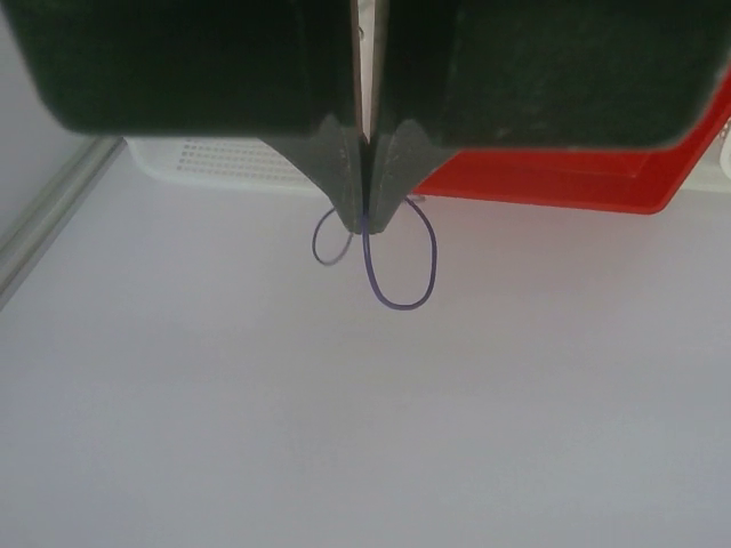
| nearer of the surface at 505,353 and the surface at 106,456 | the surface at 106,456 |
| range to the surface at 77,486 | 392 millimetres |
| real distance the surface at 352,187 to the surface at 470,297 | 466 millimetres |
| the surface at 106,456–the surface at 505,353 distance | 409 millimetres |
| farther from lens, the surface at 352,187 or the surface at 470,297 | the surface at 470,297 |
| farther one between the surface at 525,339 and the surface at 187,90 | the surface at 525,339 |
